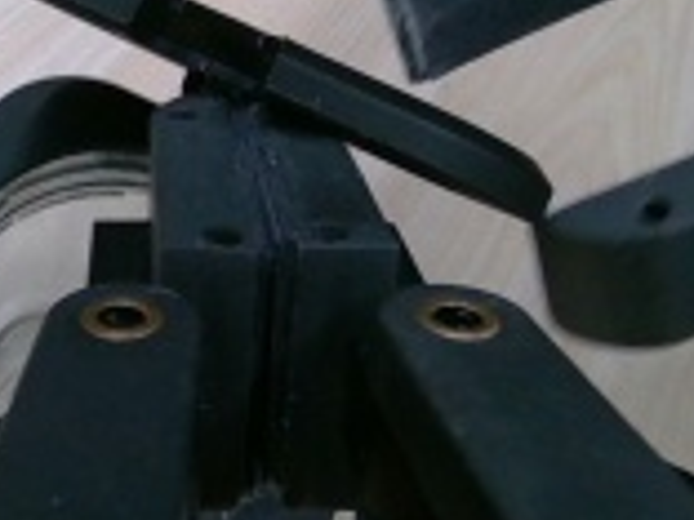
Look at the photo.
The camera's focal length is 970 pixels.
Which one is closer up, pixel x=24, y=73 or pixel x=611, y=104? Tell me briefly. Pixel x=24, y=73, it seems.
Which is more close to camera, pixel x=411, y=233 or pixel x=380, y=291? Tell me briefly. Should be pixel x=380, y=291.
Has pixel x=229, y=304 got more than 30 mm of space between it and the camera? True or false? True.
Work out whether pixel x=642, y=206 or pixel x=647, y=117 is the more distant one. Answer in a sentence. It would be pixel x=647, y=117.
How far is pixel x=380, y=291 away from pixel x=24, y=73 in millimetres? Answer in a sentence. I get 206 mm.
